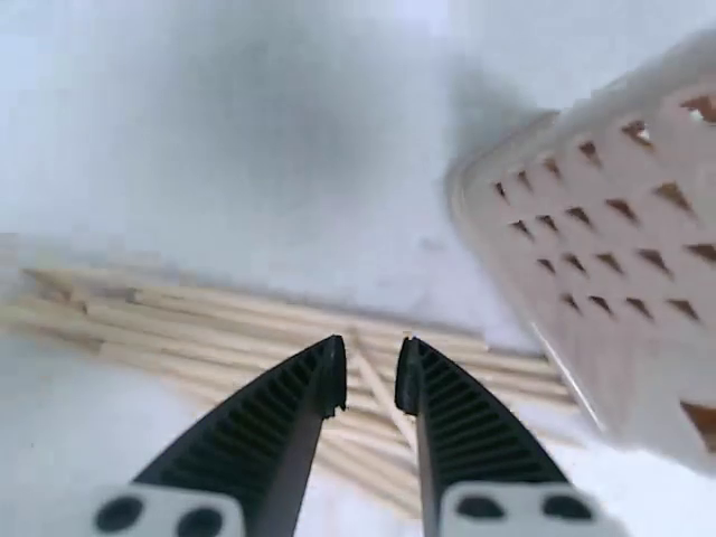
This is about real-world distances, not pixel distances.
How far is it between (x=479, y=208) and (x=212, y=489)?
0.485ft

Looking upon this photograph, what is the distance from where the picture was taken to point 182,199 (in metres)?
0.19

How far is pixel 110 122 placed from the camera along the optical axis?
0.19 metres

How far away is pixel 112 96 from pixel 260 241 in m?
0.08

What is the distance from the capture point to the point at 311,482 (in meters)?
0.20

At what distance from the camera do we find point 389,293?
0.674 feet

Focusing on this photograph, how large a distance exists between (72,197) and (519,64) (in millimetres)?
186

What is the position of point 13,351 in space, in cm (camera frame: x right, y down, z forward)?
(-12.8, 3.0, 18.2)

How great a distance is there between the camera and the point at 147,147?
19.1cm

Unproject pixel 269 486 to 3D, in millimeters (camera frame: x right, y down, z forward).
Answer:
(-16, 35, 82)

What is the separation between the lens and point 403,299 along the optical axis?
0.677ft

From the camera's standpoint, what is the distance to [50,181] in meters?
0.18

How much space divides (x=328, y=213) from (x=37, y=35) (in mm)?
125

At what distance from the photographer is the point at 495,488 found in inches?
3.14

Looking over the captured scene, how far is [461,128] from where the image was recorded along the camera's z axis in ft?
0.69

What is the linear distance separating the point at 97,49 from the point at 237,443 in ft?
0.55

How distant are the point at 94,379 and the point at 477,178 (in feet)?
0.53

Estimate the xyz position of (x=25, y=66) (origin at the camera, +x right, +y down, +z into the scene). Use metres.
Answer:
(-0.126, -0.074, 0.184)
